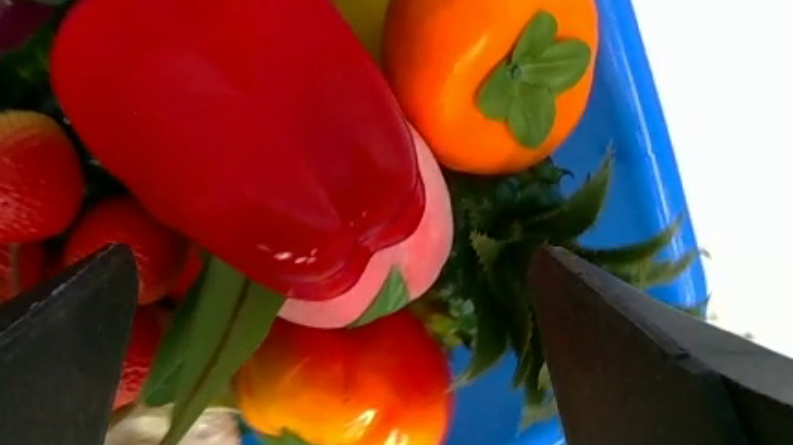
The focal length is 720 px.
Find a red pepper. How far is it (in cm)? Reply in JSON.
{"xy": [236, 114], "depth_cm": 16.5}
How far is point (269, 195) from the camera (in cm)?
16.4
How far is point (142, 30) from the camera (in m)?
0.17
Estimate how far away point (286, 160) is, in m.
0.17
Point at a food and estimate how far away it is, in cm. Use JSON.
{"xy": [492, 59], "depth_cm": 22.8}
